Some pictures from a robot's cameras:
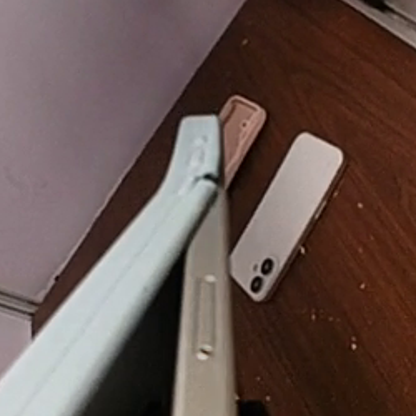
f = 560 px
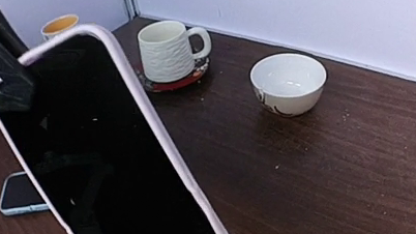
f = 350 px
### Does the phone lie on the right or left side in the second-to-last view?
right

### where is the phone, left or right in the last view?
left

